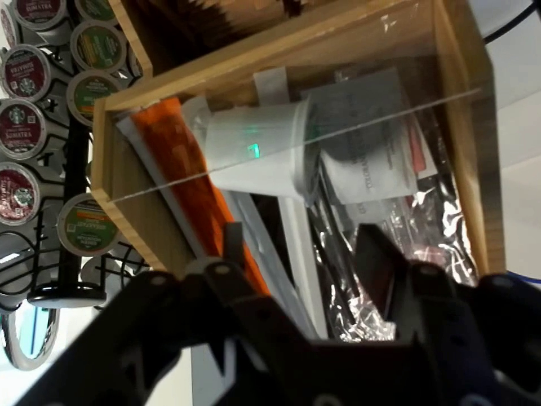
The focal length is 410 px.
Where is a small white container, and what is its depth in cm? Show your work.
Pixel: (257, 154)
Endpoints: (255, 108), (266, 194)
Span in pixels = sqrt((266 - 255)**2 + (194 - 108)**2) = 87 px
Real span ~ 3.8 cm
Distance = focal length * real span / span in pixels = 410 * 3.8 / 87 = 17.9 cm
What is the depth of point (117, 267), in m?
0.382
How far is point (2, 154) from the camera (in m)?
0.357
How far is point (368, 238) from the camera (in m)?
0.157
